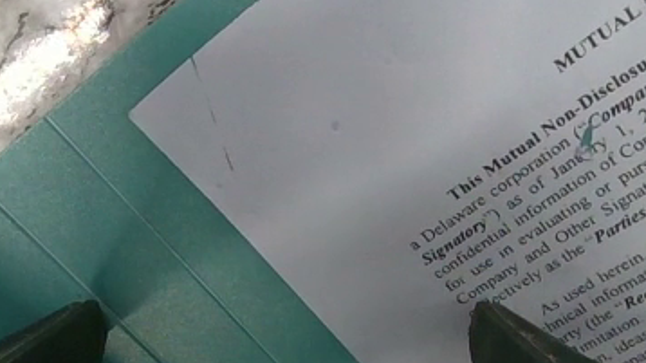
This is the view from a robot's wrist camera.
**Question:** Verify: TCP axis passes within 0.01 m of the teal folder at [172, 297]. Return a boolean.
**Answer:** False

